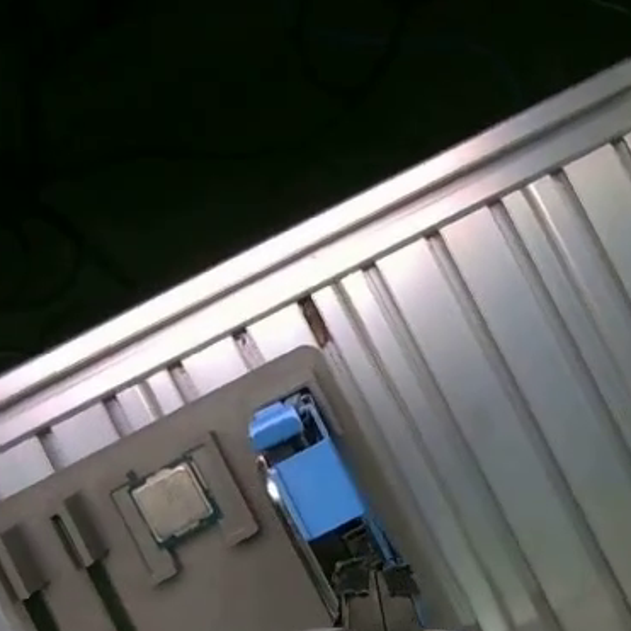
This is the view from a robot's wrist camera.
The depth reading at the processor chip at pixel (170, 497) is 34.4 cm.
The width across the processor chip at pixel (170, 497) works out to 3.3 cm.
